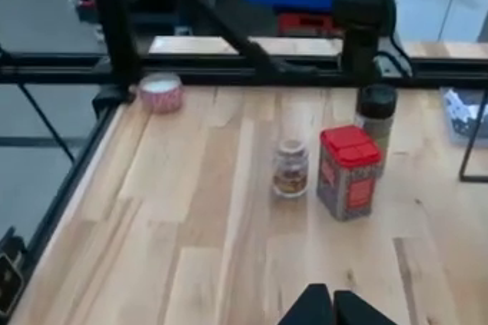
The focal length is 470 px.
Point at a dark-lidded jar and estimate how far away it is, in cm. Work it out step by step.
Location: (377, 96)
Endpoints: (356, 125), (390, 131)
Size in the image = sqrt((390 - 356)**2 + (131 - 125)**2) = 35 px
Physical size ~ 3.8 cm
Distance from the camera = focal length * physical size / size in the image = 470 * 3.8 / 35 = 51.0 cm
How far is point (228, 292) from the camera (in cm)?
44.2
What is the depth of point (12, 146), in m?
1.83
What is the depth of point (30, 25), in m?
2.68
